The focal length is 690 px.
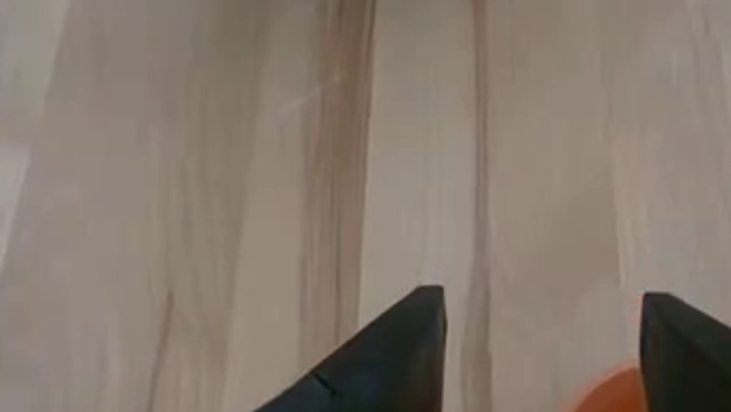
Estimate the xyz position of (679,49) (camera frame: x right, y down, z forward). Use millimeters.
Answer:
(125, -63, 257)

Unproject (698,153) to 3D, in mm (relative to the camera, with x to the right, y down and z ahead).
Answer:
(125, -20, 241)

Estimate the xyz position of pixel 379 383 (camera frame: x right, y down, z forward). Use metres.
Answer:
(0.002, 0.018, 0.072)

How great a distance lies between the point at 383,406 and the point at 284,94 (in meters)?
0.234

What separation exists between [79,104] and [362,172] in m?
0.128

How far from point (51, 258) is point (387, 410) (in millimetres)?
248

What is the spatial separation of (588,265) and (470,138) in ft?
0.221

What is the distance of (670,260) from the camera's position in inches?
9.02

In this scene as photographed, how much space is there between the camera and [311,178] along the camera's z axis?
273mm

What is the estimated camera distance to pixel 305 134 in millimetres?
280

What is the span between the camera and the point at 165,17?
0.317m

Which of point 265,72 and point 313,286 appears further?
point 265,72

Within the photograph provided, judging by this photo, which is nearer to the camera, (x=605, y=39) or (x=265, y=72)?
(x=605, y=39)

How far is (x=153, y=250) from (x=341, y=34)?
114 millimetres

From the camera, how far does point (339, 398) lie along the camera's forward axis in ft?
0.229

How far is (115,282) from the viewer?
276 millimetres

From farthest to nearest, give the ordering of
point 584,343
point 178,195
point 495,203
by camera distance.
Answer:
point 178,195
point 495,203
point 584,343

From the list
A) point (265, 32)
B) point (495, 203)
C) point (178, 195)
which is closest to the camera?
point (495, 203)

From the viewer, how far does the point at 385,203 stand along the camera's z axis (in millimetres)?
262

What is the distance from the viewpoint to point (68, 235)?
287 millimetres

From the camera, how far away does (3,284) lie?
28.6 cm

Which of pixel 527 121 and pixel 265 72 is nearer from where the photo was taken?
pixel 527 121

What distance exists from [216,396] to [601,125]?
0.562 ft
